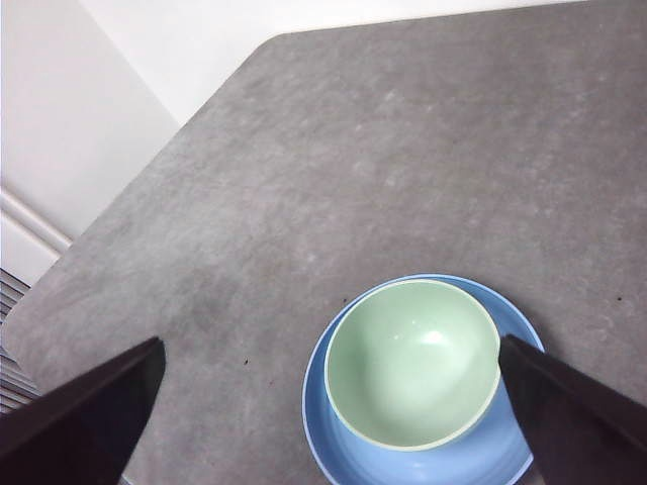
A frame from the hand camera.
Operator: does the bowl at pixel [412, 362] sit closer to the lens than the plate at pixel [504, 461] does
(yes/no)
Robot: no
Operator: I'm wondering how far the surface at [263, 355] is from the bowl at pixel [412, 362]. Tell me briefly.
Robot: Around 162 mm, point to point.
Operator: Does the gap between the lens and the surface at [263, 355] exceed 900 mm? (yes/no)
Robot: no
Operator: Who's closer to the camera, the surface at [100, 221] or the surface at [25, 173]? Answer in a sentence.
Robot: The surface at [100, 221] is closer.
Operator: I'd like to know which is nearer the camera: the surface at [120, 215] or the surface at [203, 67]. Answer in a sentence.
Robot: The surface at [120, 215] is nearer the lens.
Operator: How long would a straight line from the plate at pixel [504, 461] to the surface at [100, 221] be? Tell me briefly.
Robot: About 724 mm apart.
